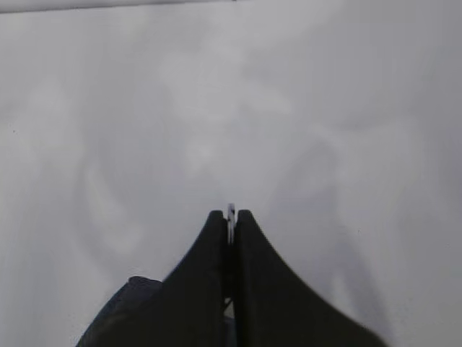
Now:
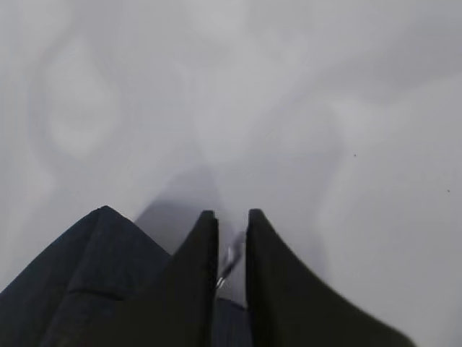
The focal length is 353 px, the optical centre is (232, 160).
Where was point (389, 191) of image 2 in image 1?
[384, 242]
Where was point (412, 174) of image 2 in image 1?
[400, 223]
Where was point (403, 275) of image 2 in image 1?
[417, 321]
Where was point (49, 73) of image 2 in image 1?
[73, 189]
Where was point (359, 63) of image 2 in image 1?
[331, 138]
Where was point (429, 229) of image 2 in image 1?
[428, 271]
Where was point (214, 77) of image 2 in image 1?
[214, 168]
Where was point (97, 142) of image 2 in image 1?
[119, 242]
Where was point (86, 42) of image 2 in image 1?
[103, 158]
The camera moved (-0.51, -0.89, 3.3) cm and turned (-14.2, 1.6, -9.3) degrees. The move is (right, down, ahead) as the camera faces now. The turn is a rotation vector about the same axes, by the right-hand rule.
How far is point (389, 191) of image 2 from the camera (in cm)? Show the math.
Same point in image 1: (384, 242)
Lens distortion: small
With the camera's turn undone = (384, 242) rotated by (14.2, -1.6, 9.3) degrees = (360, 175)
Disparity in x = 360 − 389 = -29 px
Pixels from centre = 360 − 232 = 128 px
Depth = (focal length × move right − pixels from centre × move ahead) / disparity = (353 × (-0.51) − 128 × 3.3) / (-29) = (-180.03 − 422.4) / (-29) = -602.43 / (-29) = 20.8 cm
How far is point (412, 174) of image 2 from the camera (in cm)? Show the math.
Same point in image 1: (400, 223)
Lens distortion: small
With the camera's turn undone = (400, 223) rotated by (14.2, -1.6, 9.3) degrees = (380, 160)
Disparity in x = 380 − 412 = -32 px
Pixels from centre = 380 − 232 = 148 px
Depth = (focal length × move right − pixels from centre × move ahead) / disparity = (353 × (-0.51) − 148 × 3.3) / (-32) = (-180.03 − 488.4) / (-32) = -668.43 / (-32) = 20.9 cm
